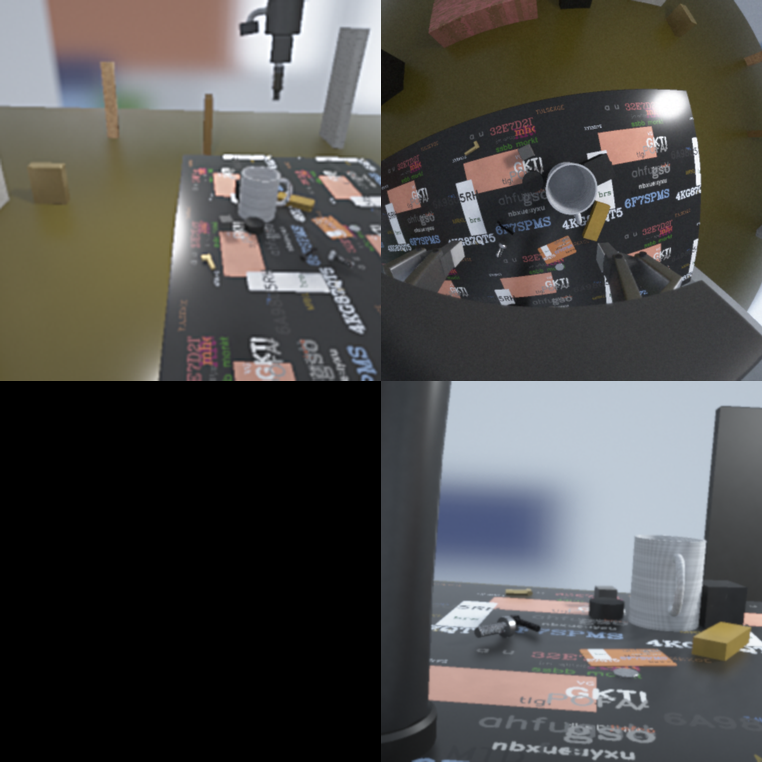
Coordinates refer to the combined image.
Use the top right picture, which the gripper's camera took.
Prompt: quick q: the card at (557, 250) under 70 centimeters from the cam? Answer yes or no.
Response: Yes.

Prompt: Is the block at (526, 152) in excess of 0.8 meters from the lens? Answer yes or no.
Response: No.

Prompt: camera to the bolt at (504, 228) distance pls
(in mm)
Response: ~402 millimeters.

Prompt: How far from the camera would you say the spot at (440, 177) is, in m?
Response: ~0.368 meters.

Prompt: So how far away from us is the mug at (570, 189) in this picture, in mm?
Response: ~408 millimeters.

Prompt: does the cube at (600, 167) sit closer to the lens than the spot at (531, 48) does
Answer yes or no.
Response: Yes.

